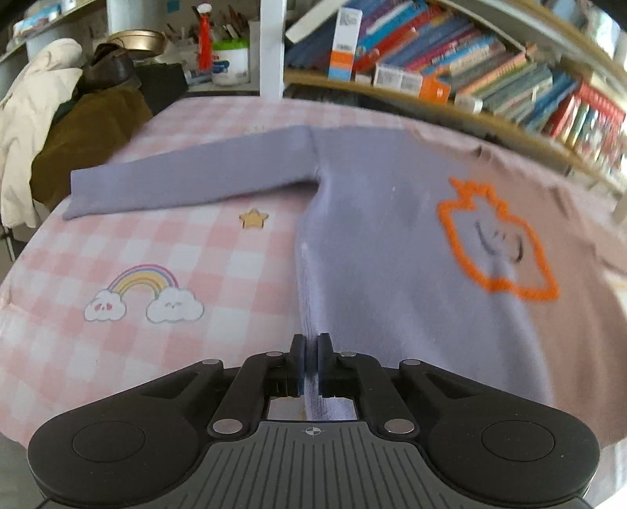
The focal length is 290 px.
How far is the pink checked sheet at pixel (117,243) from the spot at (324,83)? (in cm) 43.8
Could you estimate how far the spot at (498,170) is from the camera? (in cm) 36.1
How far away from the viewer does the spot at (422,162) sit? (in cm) 33.4
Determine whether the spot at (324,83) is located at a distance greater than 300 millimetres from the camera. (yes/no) Yes
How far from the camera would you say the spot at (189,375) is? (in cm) 8.2
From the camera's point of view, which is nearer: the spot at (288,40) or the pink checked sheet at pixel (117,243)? pink checked sheet at pixel (117,243)
